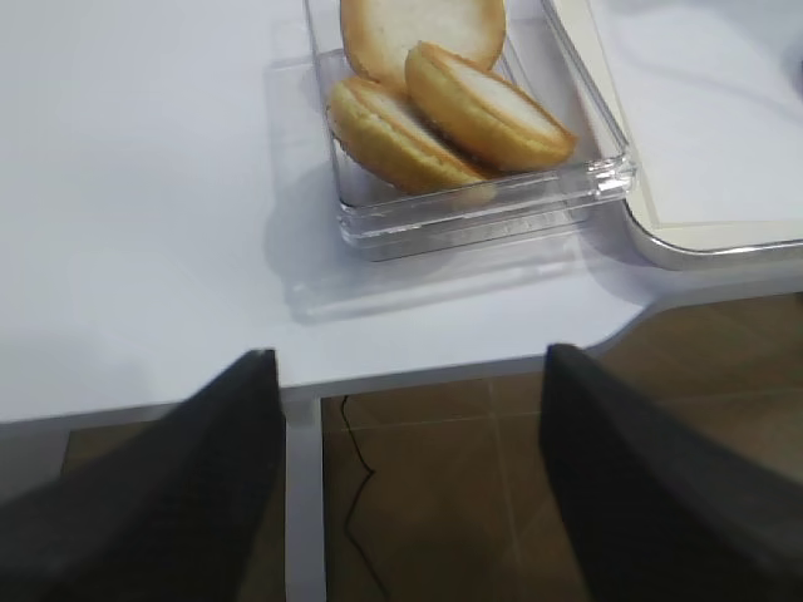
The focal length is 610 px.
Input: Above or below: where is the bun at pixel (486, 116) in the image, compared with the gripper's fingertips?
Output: In the image, the bun at pixel (486, 116) is above the gripper's fingertips.
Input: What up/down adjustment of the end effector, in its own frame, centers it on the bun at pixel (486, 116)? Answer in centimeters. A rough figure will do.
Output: Move the gripper 4 cm up.
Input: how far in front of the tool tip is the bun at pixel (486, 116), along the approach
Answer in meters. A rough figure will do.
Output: 0.18 m in the pointing direction.
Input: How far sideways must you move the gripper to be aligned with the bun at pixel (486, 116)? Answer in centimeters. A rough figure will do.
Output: Approximately 4 cm to the right.
